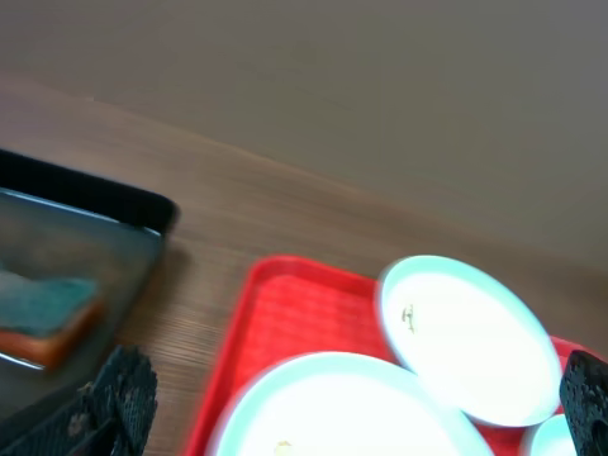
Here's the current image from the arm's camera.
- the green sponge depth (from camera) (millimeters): 227
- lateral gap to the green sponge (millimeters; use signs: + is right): -189
